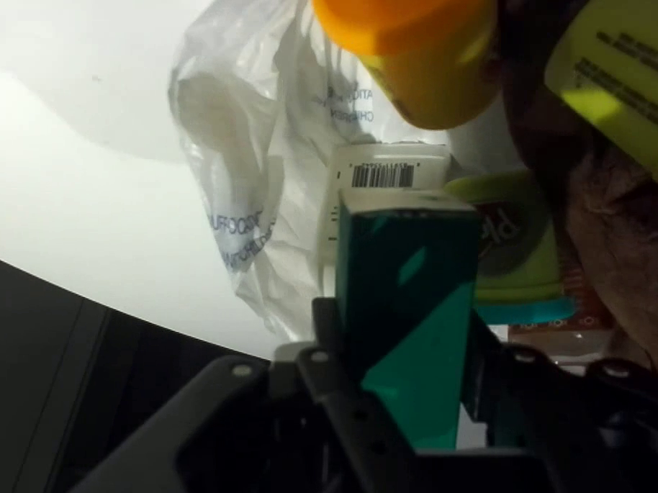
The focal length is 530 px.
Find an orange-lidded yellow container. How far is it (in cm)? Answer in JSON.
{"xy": [420, 38], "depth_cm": 13.4}
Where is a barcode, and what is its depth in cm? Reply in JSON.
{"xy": [375, 175], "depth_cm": 23.0}
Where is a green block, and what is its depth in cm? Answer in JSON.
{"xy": [407, 229], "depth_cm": 13.4}
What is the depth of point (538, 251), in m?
0.189
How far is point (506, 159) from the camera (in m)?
0.215
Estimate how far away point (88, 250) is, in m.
0.443
